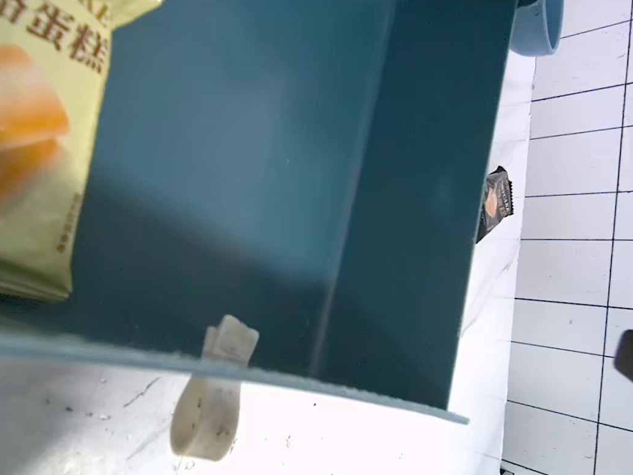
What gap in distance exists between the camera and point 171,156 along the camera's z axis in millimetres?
112

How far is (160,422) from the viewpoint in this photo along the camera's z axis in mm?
119

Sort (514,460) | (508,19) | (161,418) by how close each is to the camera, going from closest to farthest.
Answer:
(161,418) < (508,19) < (514,460)

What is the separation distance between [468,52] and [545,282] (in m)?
0.54

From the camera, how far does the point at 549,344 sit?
0.63 meters

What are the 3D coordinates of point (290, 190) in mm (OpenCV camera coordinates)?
(-11, -16, 155)

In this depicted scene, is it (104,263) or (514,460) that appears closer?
(104,263)

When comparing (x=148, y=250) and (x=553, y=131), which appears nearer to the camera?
(x=148, y=250)

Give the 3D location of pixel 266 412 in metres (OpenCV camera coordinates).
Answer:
(-0.021, 0.069, 0.166)

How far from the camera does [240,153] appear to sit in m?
0.13

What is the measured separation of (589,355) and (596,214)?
0.569ft

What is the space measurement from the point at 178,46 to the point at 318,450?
0.18m

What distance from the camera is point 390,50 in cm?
20.0

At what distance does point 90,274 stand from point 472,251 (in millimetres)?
129

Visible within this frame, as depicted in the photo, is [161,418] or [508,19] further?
[508,19]

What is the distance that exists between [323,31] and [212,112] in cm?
6.7

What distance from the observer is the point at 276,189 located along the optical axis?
14.9cm

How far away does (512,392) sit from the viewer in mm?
646

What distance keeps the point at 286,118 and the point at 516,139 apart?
0.51 m

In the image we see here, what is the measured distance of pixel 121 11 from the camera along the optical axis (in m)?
0.09

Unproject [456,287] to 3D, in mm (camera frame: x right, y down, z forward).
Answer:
(48, 18, 160)

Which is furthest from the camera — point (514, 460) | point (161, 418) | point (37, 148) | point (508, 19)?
point (514, 460)

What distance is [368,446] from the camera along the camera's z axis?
0.25 meters
